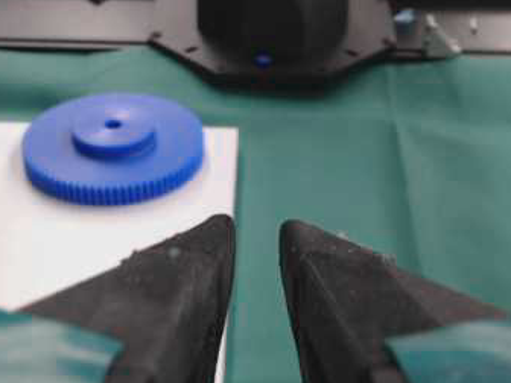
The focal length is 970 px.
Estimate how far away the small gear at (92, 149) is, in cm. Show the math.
Physical span ≈ 11.6 cm
Edges: (23, 149), (203, 149)
Span in pixels = 203 - 23 = 180 px
Depth = focal length · physical span / span in pixels = 970 · 11.6 / 180 = 62.5 cm
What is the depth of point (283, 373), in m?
0.483
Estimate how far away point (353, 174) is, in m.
0.634
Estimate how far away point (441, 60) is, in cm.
76.3
